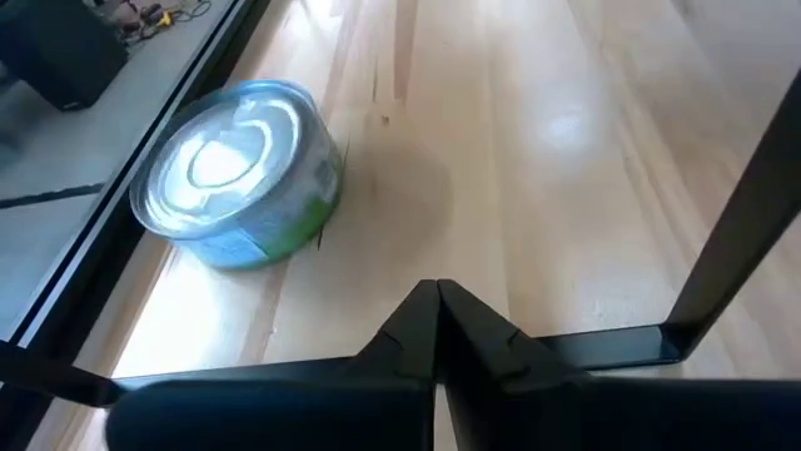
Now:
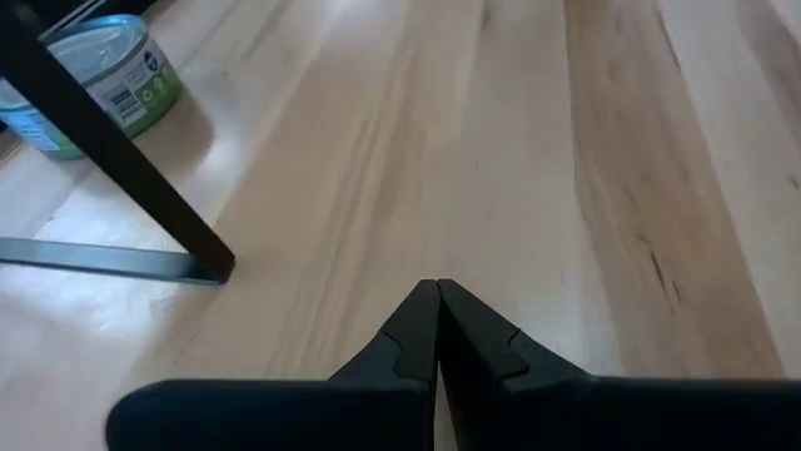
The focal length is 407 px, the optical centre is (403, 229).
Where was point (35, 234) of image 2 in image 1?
[265, 359]
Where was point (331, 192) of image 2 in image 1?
[649, 250]
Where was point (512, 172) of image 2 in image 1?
out of view
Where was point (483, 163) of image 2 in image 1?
out of view
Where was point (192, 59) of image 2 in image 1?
[330, 111]
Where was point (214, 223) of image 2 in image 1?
hidden
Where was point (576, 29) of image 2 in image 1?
out of view
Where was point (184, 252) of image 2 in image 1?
hidden
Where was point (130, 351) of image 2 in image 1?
out of view
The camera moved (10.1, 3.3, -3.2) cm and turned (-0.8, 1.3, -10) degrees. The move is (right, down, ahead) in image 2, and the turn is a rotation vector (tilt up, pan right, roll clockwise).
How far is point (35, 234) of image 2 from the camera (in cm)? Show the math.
In image 1: (265, 359)
Lens distortion: small
With the camera's turn undone = (265, 359) rotated by (0.8, -1.3, 10) degrees = (235, 327)
Shift in x = 235 - 35 = 200 px
Pixels from centre = 235 - 403 = -168 px
Depth = (focal length × move right - pixels from centre × move ahead) / shift = (407 × 10.1 - (-168) × (-3.2)) / 200 = (4110.7 - 537.6) / 200 = 3573.1 / 200 = 17.9 cm
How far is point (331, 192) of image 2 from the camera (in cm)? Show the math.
In image 1: (649, 250)
Lens distortion: small
With the camera's turn undone = (649, 250) rotated by (0.8, -1.3, 10) degrees = (630, 285)
Shift in x = 630 - 331 = 299 px
Pixels from centre = 630 - 403 = 227 px
Depth = (focal length × move right - pixels from centre × move ahead) / shift = (407 × 10.1 - 227 × (-3.2)) / 299 = (4110.7 - (-726.4)) / 299 = 4837.1 / 299 = 16.2 cm
